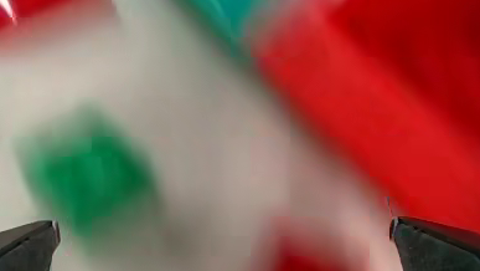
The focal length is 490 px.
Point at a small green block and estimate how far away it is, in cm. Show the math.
Pixel: (84, 170)
Endpoints: (45, 200), (130, 145)
Apparent span = √((130 - 45)² + (200 - 145)²) = 101 px
Actual span ≈ 3.5 cm
Depth = focal length × actual span / apparent span = 490 × 3.5 / 101 = 17.0 cm
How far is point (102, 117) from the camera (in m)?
0.194
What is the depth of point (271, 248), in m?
0.167
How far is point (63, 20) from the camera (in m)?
0.230
